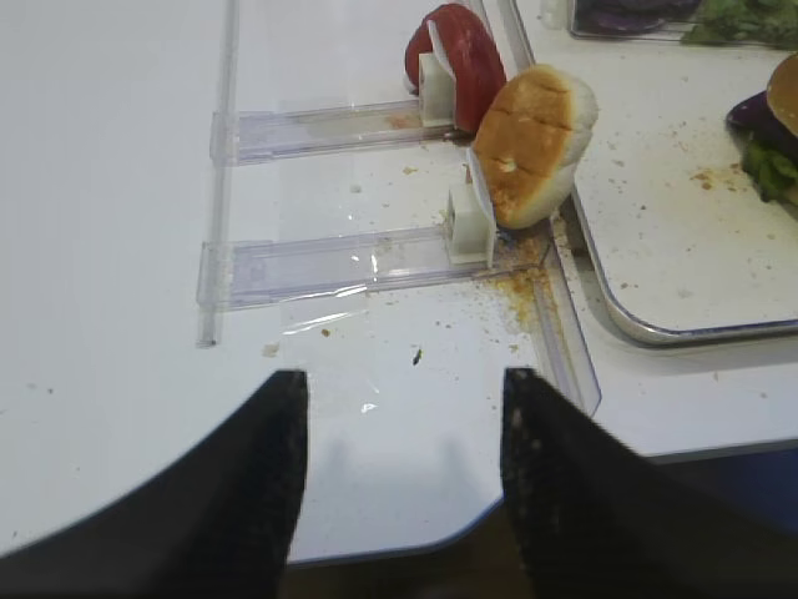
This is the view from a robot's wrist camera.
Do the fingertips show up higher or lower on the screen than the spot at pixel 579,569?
The fingertips are higher in the 2D image.
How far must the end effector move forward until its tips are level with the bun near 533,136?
Around 0.231m forward.
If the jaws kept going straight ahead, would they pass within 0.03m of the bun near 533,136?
No
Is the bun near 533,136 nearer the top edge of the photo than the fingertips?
Yes.
